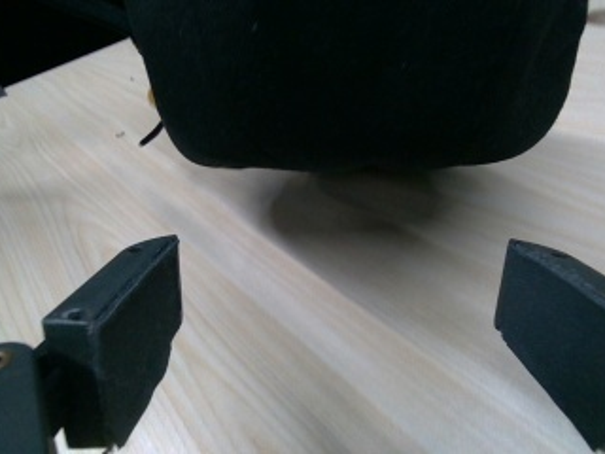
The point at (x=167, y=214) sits 26 cm from the camera.
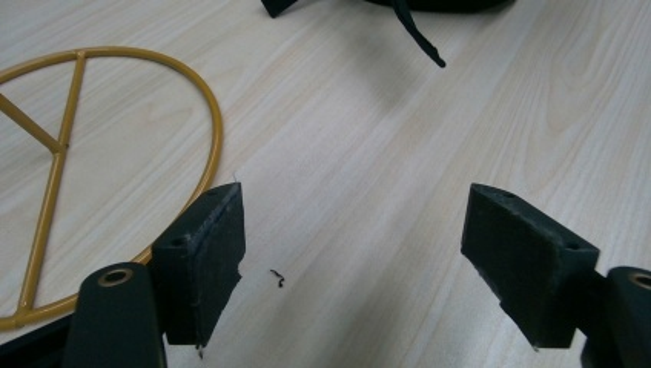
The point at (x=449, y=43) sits 21 cm from the camera.
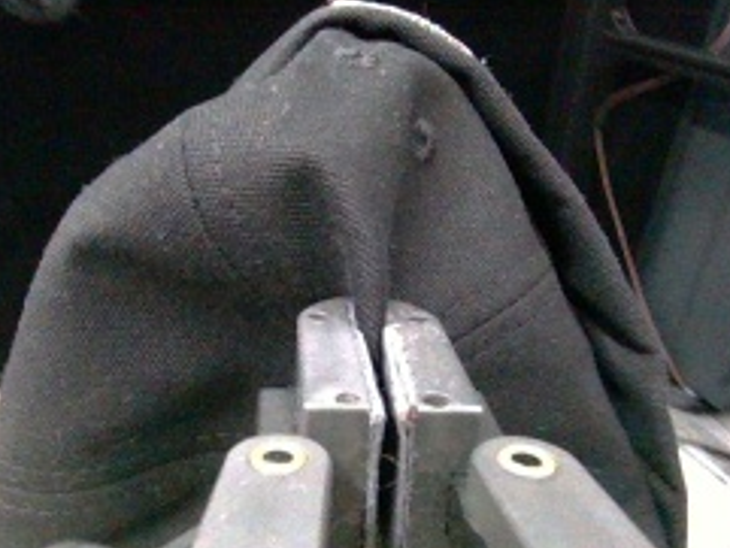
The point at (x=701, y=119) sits 131 cm from the camera.
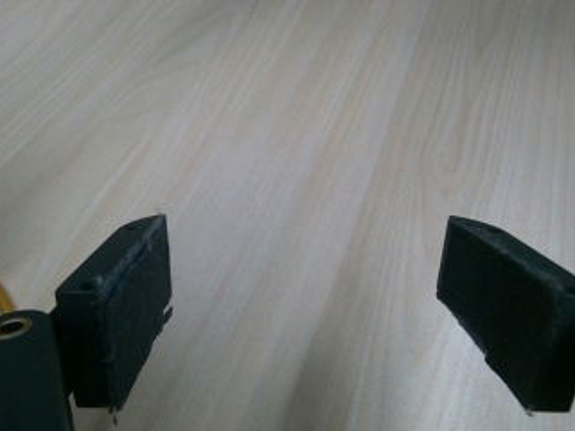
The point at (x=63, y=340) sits 6 cm from the camera.
